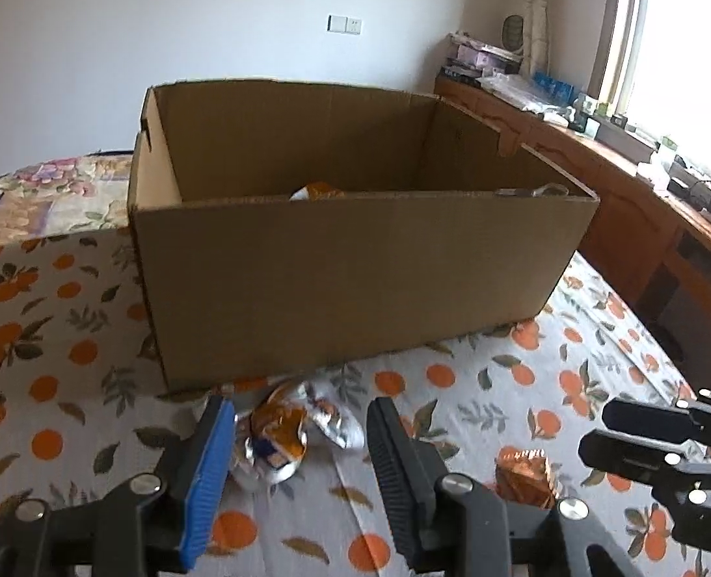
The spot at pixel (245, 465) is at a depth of 17.2 cm.
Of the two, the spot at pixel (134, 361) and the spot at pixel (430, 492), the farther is the spot at pixel (134, 361).
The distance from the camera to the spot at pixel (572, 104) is 156.0 cm.
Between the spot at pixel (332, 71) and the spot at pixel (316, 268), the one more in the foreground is the spot at pixel (316, 268).
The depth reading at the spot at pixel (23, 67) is 112.7 cm.
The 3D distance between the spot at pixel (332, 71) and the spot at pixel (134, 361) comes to 196.6 cm.
